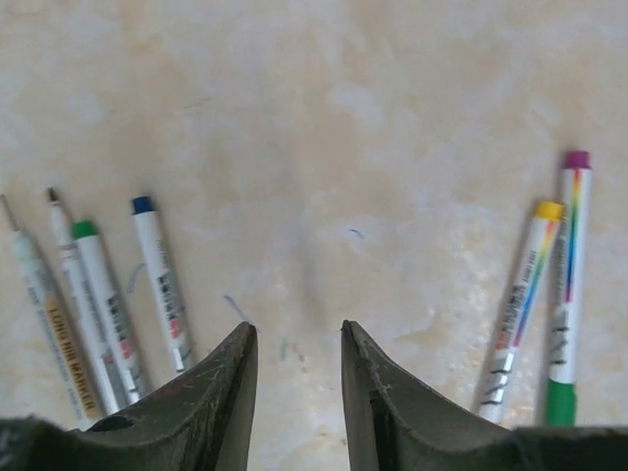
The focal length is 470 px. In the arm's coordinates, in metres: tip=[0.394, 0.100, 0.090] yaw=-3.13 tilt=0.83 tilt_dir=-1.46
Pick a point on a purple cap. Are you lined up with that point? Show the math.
Purple cap: pixel (577, 158)
Spot straight below the gripper: (319, 302)
Gap right in the picture ≈ 0.110 m
Gap up in the picture ≈ 0.064 m
Picture right, in the arm's axes = (cos(yaw), sin(yaw)) = (cos(-3.13), sin(-3.13)) = (-1.000, -0.012)
Picture up, in the arm's axes = (-sin(yaw), cos(yaw)) = (0.012, -1.000)
Move = gap right × picture right + gap up × picture up = 0.110 × (-1.000, -0.012) + 0.064 × (0.012, -1.000) = (-0.109, -0.065) m
Target = tip + move = (0.394, 0.100) + (-0.109, -0.065) = (0.285, 0.035) m
Distance to move = √((-0.109)² + (-0.065)²) = 0.127 m
Lined up (within 0.02 m)? 0.127 ≥ 0.02, so no
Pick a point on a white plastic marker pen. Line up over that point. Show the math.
White plastic marker pen: pixel (545, 221)
Spot straight below the gripper: (319, 302)
Gap right in the picture ≈ 0.097 m
Gap up in the picture ≈ 0.037 m
Picture right, in the arm's axes = (cos(yaw), sin(yaw)) = (cos(-3.13), sin(-3.13)) = (-1.000, -0.012)
Picture up, in the arm's axes = (-sin(yaw), cos(yaw)) = (0.012, -1.000)
Move = gap right × picture right + gap up × picture up = 0.097 × (-1.000, -0.012) + 0.037 × (0.012, -1.000) = (-0.097, -0.038) m
Target = tip + move = (0.394, 0.100) + (-0.097, -0.038) = (0.297, 0.062) m
Distance to move = √((-0.097)² + (-0.038)²) = 0.104 m
Lined up already (within 0.02 m)? 0.104 ≥ 0.02, so no
